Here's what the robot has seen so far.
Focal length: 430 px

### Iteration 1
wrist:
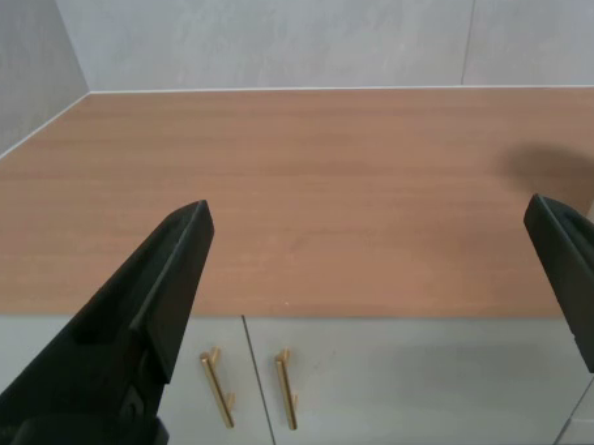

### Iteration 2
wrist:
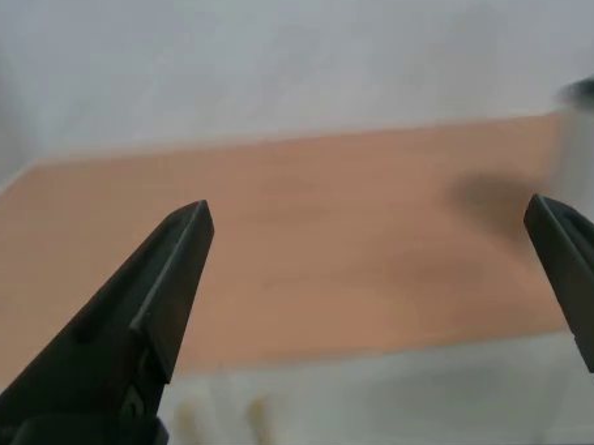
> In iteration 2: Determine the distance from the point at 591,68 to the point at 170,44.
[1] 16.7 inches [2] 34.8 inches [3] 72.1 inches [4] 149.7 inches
2
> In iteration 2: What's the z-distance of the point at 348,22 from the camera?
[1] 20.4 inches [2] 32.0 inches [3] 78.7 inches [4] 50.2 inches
2
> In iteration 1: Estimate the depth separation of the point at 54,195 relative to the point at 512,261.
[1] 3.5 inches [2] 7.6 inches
2
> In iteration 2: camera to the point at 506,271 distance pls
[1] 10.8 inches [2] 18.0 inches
2
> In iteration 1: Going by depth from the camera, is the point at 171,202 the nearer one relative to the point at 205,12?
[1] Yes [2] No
1
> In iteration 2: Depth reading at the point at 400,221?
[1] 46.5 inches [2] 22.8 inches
2
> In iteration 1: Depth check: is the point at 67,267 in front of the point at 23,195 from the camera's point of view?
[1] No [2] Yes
2
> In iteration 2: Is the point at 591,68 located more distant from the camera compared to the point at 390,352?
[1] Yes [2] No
1
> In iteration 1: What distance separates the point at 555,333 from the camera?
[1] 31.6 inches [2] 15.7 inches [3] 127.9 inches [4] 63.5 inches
2
